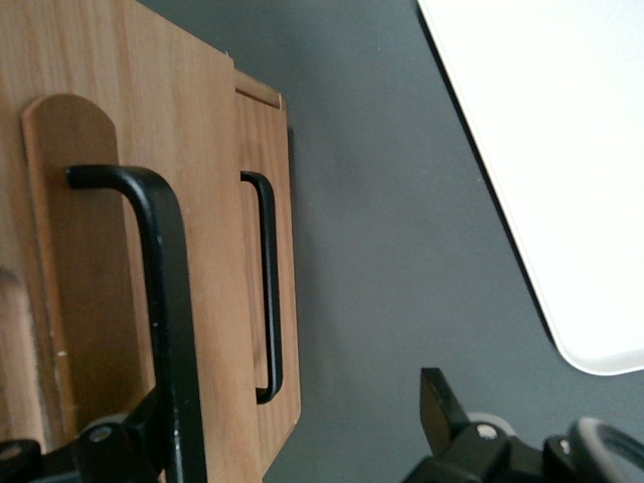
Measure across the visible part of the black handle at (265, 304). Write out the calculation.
Real span ≈ 16.1 cm
Edge pixels: (256, 173), (272, 398)
Span in the image = √((272 - 256)² + (398 - 173)²) = 226 px
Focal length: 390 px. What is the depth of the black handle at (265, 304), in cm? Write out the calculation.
Depth = focal length × real span / span in the image = 390 × 16.1 / 226 = 27.8 cm
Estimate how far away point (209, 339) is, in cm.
19.9
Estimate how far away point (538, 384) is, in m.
0.347
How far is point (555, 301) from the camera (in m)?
0.332
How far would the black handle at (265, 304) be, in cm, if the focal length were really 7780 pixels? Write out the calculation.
Depth = focal length × real span / span in the image = 7780 × 16.1 / 226 = 554.2 cm
